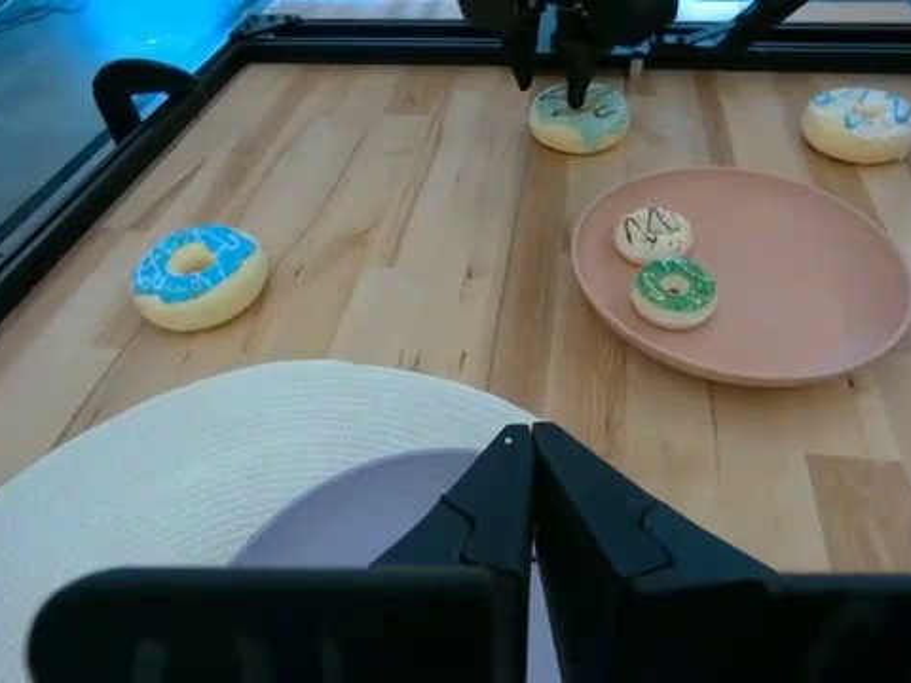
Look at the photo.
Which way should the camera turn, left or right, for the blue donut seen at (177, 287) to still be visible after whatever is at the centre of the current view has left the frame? Left.
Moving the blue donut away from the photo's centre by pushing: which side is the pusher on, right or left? Right.
